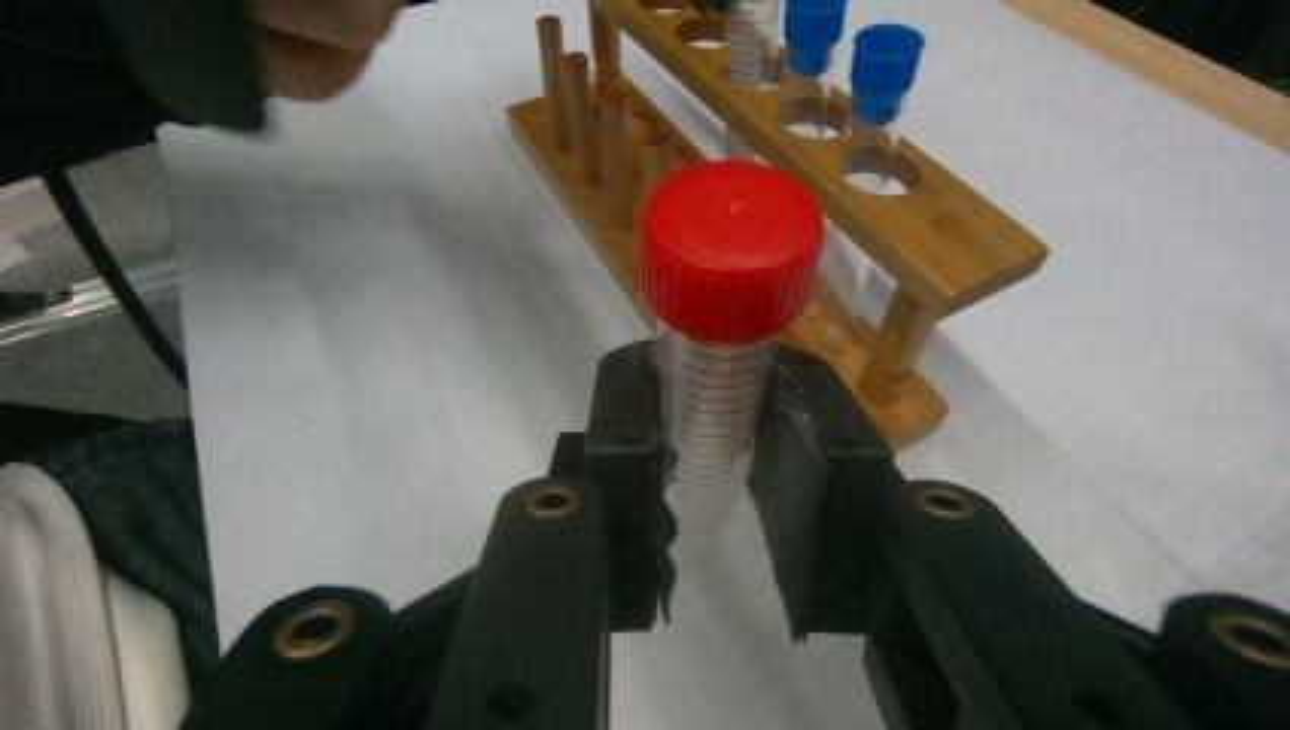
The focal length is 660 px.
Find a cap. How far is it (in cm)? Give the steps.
Location: (731, 226)
Edges: (733, 162), (733, 342)
Span in the image = 342 − 162 = 180 px
Physical span ≈ 1.9 cm
Depth = focal length × physical span ÷ span in the image = 660 × 1.9 ÷ 180 = 7.0 cm
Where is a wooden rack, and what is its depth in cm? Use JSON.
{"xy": [606, 156], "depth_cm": 25.1}
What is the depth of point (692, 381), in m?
0.08
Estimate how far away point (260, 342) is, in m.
0.26
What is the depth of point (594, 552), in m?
0.06
